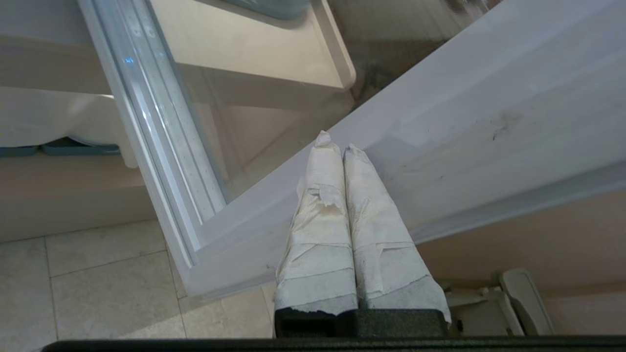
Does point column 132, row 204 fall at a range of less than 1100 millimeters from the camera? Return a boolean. true
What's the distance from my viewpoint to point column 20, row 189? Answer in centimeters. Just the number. 64.0
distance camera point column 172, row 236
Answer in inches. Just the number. 9.6
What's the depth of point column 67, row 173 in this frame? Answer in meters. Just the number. 0.698
